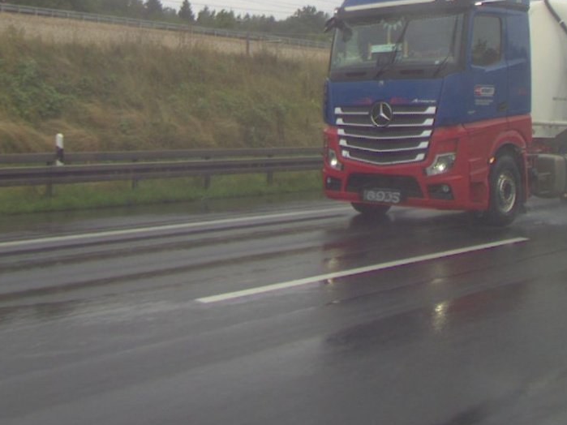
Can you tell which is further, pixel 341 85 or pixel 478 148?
pixel 341 85

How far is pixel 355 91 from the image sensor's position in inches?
503

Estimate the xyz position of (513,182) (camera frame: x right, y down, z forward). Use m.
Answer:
(3.29, -0.46, 12.50)

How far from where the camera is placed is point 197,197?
52.0 feet

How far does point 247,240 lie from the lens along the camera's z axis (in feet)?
33.2

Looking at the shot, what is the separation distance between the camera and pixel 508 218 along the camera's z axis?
12.5 metres

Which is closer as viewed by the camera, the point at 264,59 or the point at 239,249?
the point at 239,249

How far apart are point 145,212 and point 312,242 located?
12.6 ft

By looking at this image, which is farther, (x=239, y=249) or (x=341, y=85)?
(x=341, y=85)

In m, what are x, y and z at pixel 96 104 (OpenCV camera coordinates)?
(-4.75, -2.62, 19.96)

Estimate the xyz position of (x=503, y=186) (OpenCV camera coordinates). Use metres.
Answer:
(3.12, -0.39, 12.35)

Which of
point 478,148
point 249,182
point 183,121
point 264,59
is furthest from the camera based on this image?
point 264,59

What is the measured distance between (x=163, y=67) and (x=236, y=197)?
9.41 meters

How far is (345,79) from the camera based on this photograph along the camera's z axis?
13056 millimetres

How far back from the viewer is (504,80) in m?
12.2

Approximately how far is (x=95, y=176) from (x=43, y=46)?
9.41 m

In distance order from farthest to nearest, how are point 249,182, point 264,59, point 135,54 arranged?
point 264,59 → point 135,54 → point 249,182

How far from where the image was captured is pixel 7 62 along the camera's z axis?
20.2m

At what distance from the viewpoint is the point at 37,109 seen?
1824 cm

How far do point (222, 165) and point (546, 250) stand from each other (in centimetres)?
821

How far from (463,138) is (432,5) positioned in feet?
6.48

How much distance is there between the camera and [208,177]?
1711cm

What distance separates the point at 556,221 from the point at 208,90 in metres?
13.4
